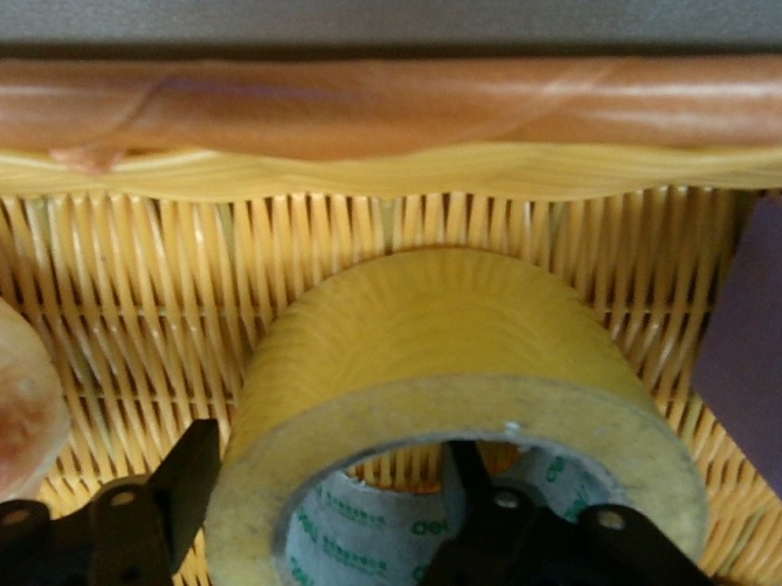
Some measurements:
Operator: Which half of a mirrored copy of this photo contains the part of the basket at x=152, y=270, left or right?
(A) right
(B) left
Robot: A
Operator: If the basket at x=152, y=270 were pushed directly away from the centre of the photo, which way would it move in the image, left or right?
(A) right
(B) left
Robot: B
